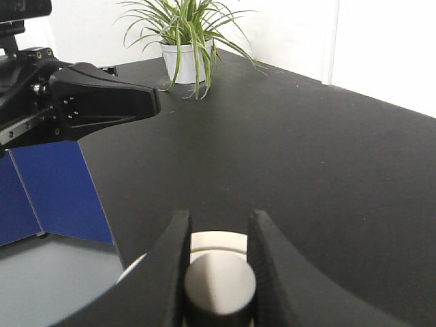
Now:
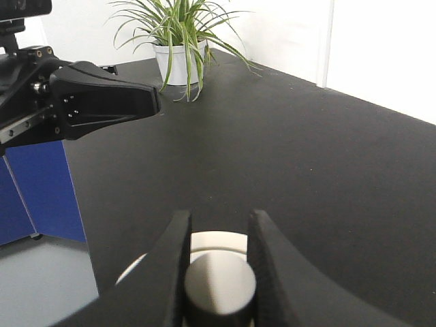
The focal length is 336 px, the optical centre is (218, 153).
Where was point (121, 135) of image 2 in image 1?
[133, 131]
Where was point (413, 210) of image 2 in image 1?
[423, 200]
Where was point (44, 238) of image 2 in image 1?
[50, 237]
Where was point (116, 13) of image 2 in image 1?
[125, 13]
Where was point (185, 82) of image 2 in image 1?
[193, 80]
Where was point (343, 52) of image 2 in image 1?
[348, 50]
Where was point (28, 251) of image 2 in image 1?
[35, 249]
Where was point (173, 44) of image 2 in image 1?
[181, 43]
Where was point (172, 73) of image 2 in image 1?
[179, 72]
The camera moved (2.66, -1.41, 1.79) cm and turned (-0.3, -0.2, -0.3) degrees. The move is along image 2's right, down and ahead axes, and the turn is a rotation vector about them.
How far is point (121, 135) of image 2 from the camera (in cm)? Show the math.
Match in image 1: (133, 131)
Lens distortion: small
Without the rotation = (133, 131) rotated by (0.3, 0.2, 0.3) degrees = (134, 129)
Parallax in x = 134 - 121 = 13 px
Pixels from centre = 134 - 218 = -84 px
Depth = (focal length * move right - pixels from centre * move ahead) / parallax = (336 * 2.66 - (-84) * 1.79) / 13 = (893.76 - (-150.36)) / 13 = 1044.12 / 13 = 80.3 cm
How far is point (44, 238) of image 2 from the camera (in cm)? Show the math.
Match in image 1: (50, 237)
Lens distortion: small
Without the rotation = (50, 237) rotated by (0.3, 0.2, 0.3) degrees = (51, 234)
Parallax in x = 51 - 44 = 7 px, too small to triangulate
Estimated depth ~ 162.5 cm
